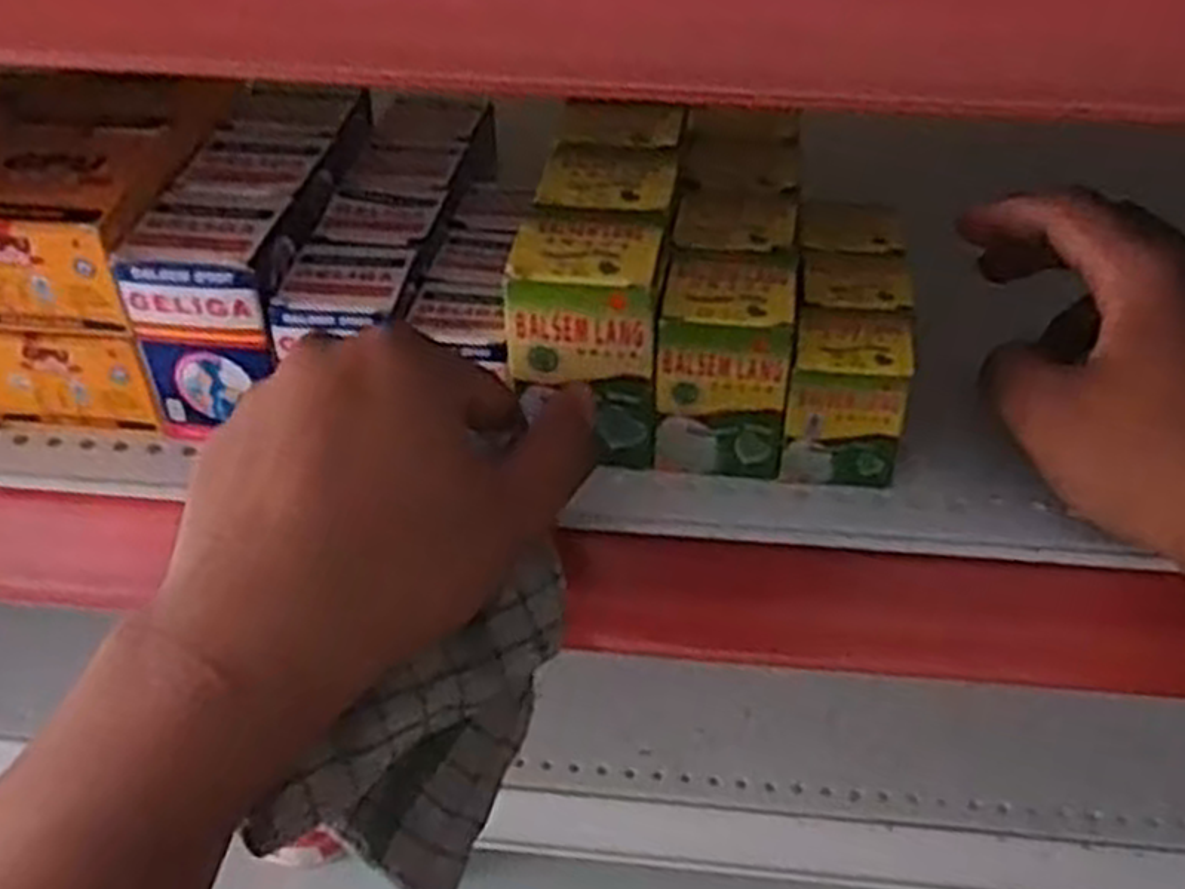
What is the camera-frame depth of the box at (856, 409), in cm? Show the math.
Edge pixels: (862, 311), (835, 486)
Actual size parallel to the image plane ≈ 5.8 cm
Apparent size = √((862 - 835)² + (486 - 311)²) = 177 px
Focal length ≈ 1180 px
Depth = focal length × actual size / apparent size = 1180 × 5.8 / 177 = 38.7 cm
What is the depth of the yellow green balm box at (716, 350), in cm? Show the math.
Edge pixels: (731, 254), (714, 474)
Actual size parallel to the image plane ≈ 7.3 cm
Apparent size = √((731 - 714)² + (474 - 254)²) = 221 px
Depth = focal length × actual size / apparent size = 1180 × 7.3 / 221 = 39.0 cm
